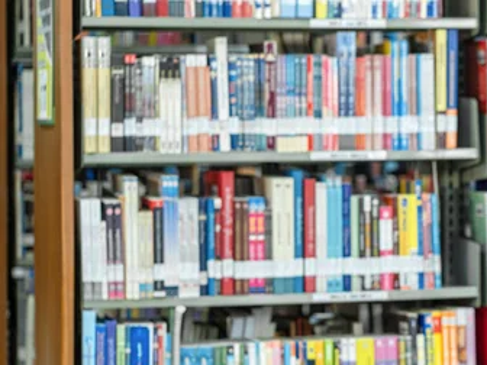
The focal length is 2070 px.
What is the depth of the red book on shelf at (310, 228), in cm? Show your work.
Opposite edges: (309, 178), (309, 292)
Actual size ≈ 30.0 cm
Size in pixels = 292 - 178 = 114 px
Depth = focal length × actual size / size in pixels = 2070 × 30.0 / 114 = 544.7 cm
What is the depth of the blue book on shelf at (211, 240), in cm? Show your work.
Opposite edges: (211, 197), (212, 295)
Actual size ≈ 25.3 cm
Size in pixels = √((212 - 211)² + (295 - 197)²) = 98 px
Depth = focal length × actual size / size in pixels = 2070 × 25.3 / 98 = 534.4 cm
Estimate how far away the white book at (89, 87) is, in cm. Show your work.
Opposite edges: (88, 36), (88, 153)
Actual size ≈ 29.4 cm
Size in pixels = 153 - 36 = 117 px
Depth = focal length × actual size / size in pixels = 2070 × 29.4 / 117 = 520.2 cm
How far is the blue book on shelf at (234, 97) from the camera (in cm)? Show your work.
Opposite edges: (233, 55), (235, 149)
Actual size ≈ 24.2 cm
Size in pixels = √((235 - 233)² + (149 - 55)²) = 94 px
Depth = focal length × actual size / size in pixels = 2070 × 24.2 / 94 = 532.9 cm
